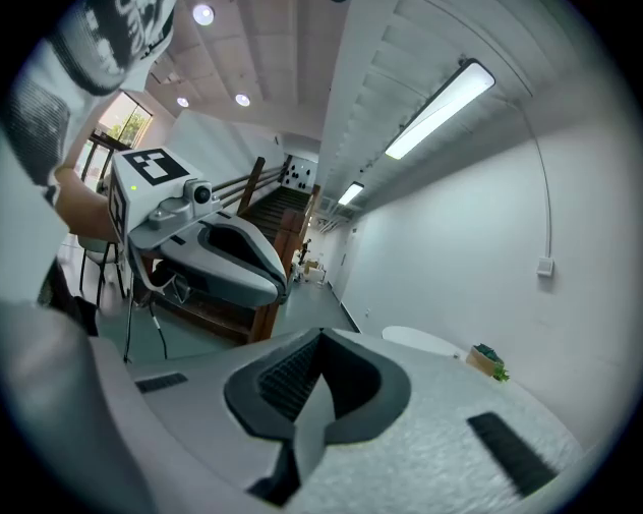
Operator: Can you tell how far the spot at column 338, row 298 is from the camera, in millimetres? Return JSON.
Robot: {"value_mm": 4103}
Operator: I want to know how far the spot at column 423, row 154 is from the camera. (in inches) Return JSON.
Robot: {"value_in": 63.3}
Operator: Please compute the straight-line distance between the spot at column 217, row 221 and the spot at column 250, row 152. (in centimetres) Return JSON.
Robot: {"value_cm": 384.6}
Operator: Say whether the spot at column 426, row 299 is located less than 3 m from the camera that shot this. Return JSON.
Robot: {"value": true}
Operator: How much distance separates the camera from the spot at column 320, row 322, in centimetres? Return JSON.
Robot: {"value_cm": 260.7}
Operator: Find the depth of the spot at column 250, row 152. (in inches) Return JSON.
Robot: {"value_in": 112.2}
